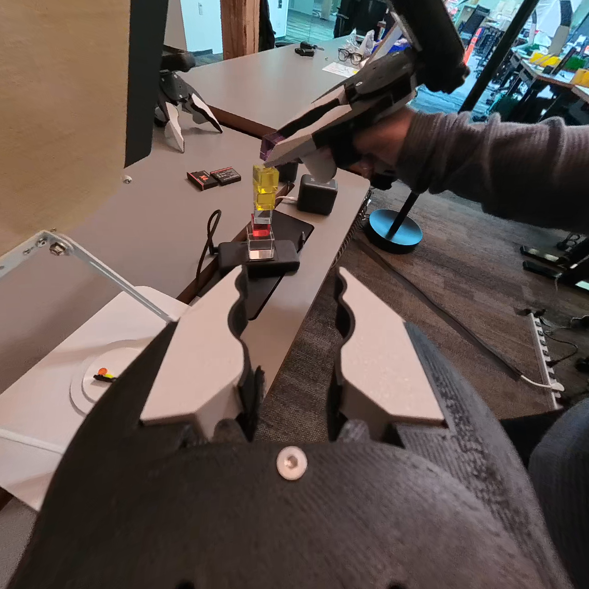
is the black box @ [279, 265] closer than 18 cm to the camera No.
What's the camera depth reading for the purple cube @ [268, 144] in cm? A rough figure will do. 27 cm.
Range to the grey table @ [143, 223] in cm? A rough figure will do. 43 cm.
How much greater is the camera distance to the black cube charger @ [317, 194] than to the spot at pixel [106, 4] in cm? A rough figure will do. 34 cm.
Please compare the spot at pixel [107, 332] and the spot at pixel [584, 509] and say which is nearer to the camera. The spot at pixel [584, 509].
